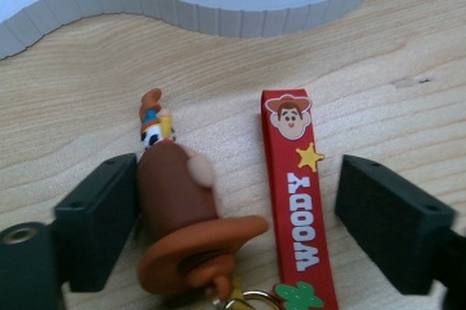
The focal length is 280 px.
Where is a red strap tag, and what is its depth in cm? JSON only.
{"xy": [292, 157], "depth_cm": 10.0}
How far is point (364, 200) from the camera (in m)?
0.078
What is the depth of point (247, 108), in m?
0.121
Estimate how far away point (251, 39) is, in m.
0.134
